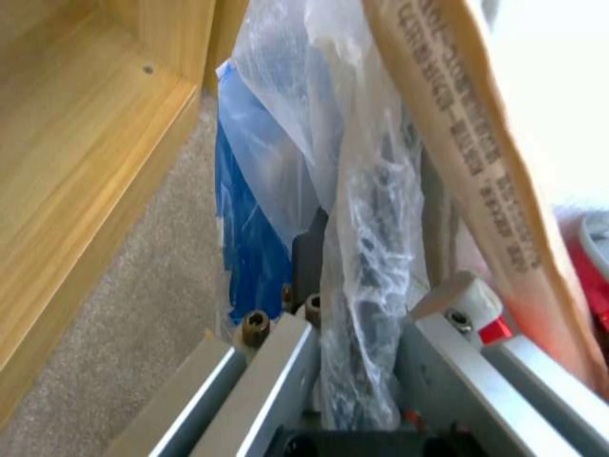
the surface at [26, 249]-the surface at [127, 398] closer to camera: surface at [26, 249]
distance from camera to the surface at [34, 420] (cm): 36
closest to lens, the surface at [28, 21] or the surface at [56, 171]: surface at [56, 171]
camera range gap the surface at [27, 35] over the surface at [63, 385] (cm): 7
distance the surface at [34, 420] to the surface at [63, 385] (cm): 4
